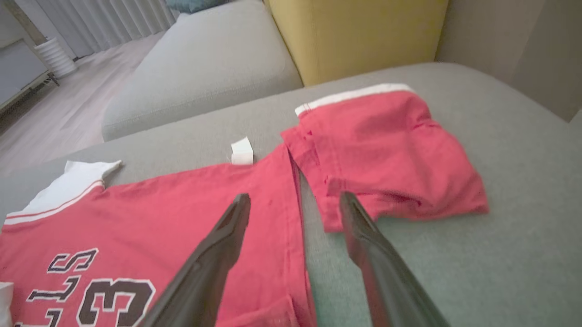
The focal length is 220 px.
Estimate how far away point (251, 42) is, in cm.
68.6
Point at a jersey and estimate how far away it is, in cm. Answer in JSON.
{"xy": [182, 218], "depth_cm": 23.8}
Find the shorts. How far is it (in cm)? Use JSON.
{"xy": [391, 150], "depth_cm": 20.1}
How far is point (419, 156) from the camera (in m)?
0.208
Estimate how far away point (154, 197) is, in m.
0.267
